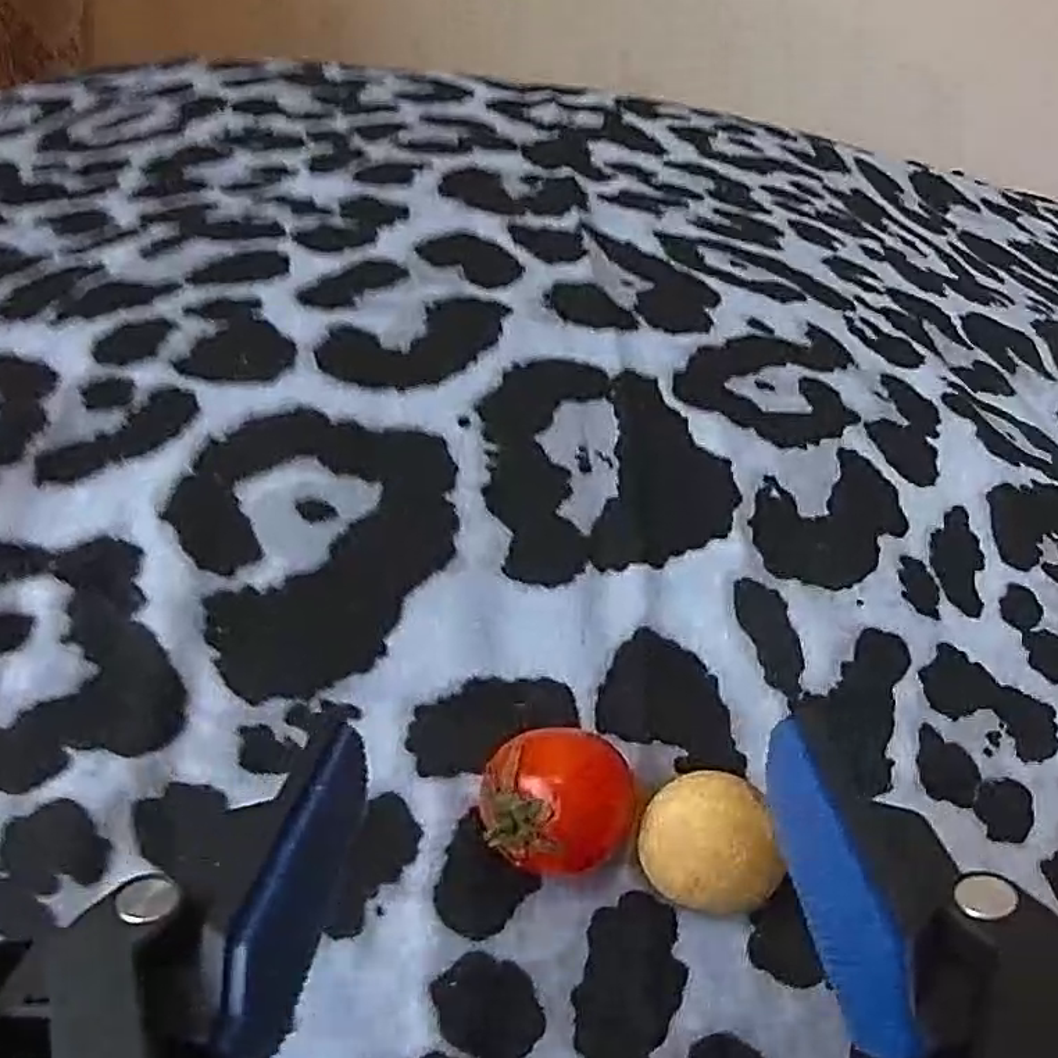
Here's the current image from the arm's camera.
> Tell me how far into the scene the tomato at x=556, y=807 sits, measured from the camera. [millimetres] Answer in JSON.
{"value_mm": 136}
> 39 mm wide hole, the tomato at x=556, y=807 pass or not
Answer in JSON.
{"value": true}
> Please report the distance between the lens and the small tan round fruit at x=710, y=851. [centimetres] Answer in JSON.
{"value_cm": 13.7}
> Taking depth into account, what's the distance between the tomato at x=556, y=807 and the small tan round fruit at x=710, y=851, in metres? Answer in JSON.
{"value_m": 0.028}
